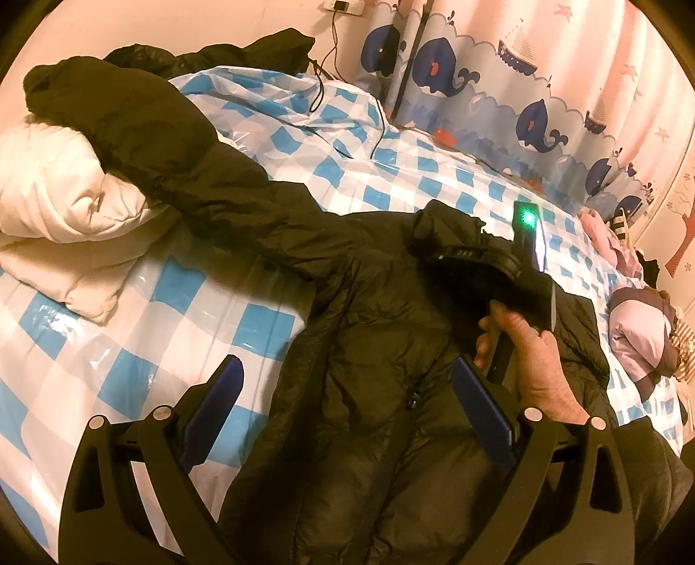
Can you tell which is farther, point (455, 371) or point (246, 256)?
point (246, 256)

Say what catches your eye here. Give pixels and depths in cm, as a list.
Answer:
- black padded jacket [374, 391]: 21.0 cm
- blue-checked bed cover [130, 330]: 19.1 cm

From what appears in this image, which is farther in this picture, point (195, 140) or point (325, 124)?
point (325, 124)

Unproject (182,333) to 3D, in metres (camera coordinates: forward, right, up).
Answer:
(0.215, -0.152, -0.046)

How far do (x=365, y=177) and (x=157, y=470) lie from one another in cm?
55.9

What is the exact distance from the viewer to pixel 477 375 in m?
0.089

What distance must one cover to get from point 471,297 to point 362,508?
0.227m

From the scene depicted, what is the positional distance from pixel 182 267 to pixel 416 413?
275 millimetres

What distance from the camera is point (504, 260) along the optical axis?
203 millimetres

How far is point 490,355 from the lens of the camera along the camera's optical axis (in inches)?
8.75

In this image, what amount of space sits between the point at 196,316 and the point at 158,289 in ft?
0.170

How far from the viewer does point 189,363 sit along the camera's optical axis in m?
0.203

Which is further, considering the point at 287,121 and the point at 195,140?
the point at 287,121

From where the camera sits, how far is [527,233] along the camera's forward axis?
21.5 centimetres

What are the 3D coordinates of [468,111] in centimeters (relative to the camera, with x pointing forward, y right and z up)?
(73.0, 43.4, 60.7)

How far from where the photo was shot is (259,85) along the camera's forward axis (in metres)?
0.380

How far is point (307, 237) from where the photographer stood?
23.2cm

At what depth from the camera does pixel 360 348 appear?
0.738 feet
